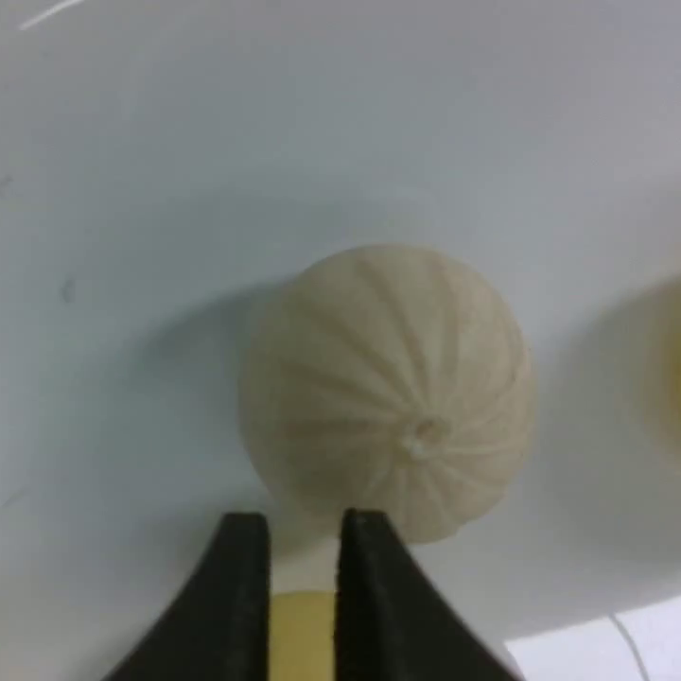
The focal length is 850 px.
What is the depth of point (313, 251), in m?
0.163
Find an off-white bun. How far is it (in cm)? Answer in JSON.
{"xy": [388, 387], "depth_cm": 12.9}
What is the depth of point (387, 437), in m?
0.130
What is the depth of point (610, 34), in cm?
16.0
